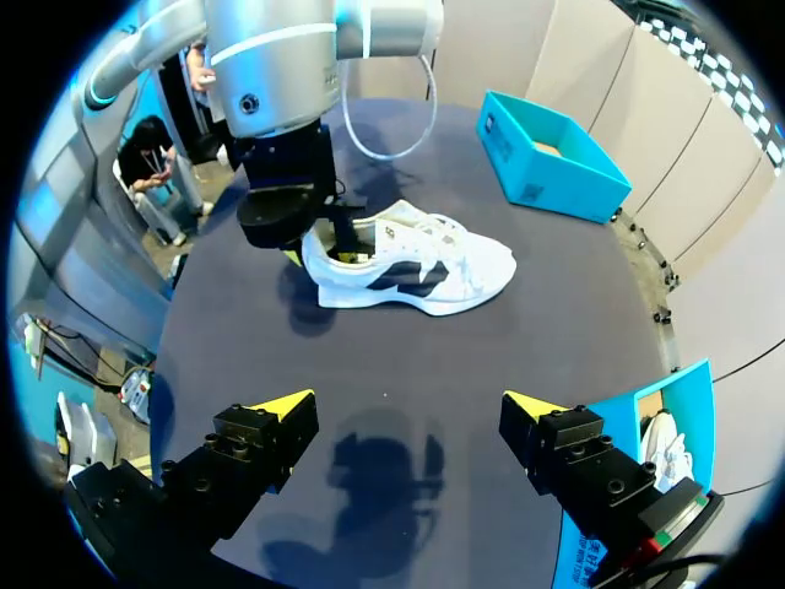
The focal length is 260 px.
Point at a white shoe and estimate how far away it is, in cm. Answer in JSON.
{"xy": [417, 271], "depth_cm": 30.0}
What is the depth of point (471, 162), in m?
0.541
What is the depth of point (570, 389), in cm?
31.8
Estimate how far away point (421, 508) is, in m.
0.237
